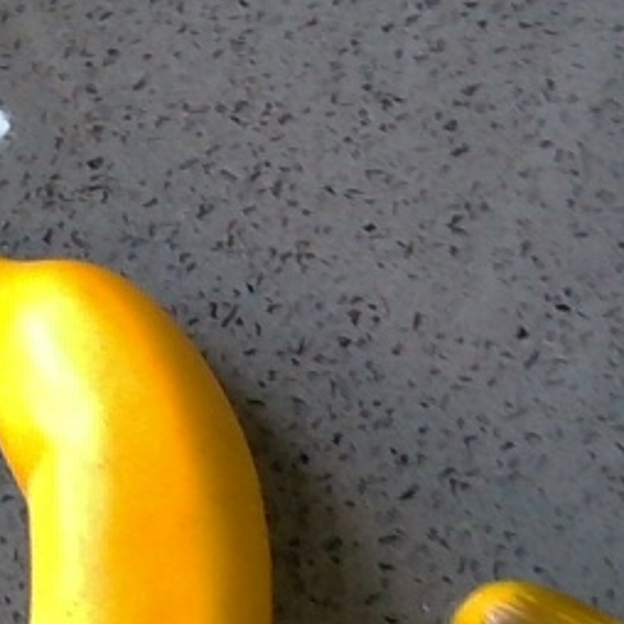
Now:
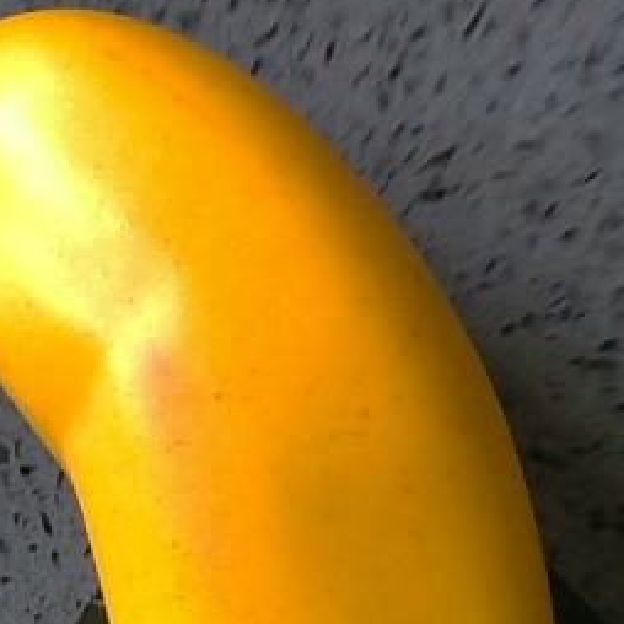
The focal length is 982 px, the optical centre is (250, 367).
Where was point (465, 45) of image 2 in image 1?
[222, 332]
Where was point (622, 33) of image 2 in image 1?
[322, 335]
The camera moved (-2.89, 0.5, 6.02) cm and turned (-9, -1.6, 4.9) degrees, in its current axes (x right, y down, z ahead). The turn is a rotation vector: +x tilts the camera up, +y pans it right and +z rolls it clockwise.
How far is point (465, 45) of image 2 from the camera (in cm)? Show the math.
Match in image 1: (222, 332)
Lens distortion: small
Corrected for the turn = (222, 332) rotated by (9, 1.6, -4.9) degrees = (240, 177)
Parallax in x = 240 − 465 = -225 px
Pixels from centre = 240 − 250 = -10 px
Depth = (focal length × move right − pixels from centre × move ahead) ÷ parallax = (982 × (-2.89) − (-10) × 6.02) ÷ (-225) = (-2837.98 − (-60.2)) ÷ (-225) = -2777.78 ÷ (-225) = 12.3 cm
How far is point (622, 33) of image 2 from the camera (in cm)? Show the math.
Match in image 1: (322, 335)
Lens distortion: small
Corrected for the turn = (322, 335) rotated by (9, 1.6, -4.9) degrees = (341, 171)
Parallax in x = 341 − 622 = -281 px
Pixels from centre = 341 − 250 = 91 px
Depth = (focal length × move right − pixels from centre × move ahead) ÷ parallax = (982 × (-2.89) − 91 × 6.02) ÷ (-281) = (-2837.98 − 547.82) ÷ (-281) = -3385.8 ÷ (-281) = 12.0 cm
